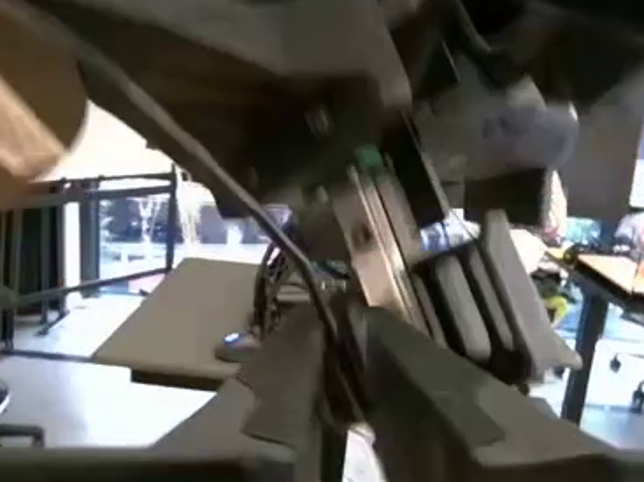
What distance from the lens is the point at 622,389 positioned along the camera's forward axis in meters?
3.047

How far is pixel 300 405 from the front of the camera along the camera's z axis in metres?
0.066

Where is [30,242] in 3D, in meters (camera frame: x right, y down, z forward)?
(-1.458, 0.009, 2.745)

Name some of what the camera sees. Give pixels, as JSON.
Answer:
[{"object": "thin strand", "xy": [307, 274]}]

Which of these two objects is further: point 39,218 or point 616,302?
point 39,218

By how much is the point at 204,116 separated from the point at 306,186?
2.8 centimetres

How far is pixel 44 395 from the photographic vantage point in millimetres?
2403

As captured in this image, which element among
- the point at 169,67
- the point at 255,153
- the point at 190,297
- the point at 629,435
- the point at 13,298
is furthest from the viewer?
the point at 629,435

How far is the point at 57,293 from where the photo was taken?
2.820 meters

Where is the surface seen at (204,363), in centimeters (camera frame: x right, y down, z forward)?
(-19.3, 20.0, 91.7)

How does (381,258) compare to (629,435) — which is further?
(629,435)

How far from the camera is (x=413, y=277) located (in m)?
0.129

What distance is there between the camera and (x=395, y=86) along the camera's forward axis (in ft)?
0.365

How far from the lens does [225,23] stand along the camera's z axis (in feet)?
0.329

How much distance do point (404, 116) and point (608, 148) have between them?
3477mm

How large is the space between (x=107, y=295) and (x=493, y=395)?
349.7cm

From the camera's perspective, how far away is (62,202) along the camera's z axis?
2672 millimetres

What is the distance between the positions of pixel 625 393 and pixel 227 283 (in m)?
2.594
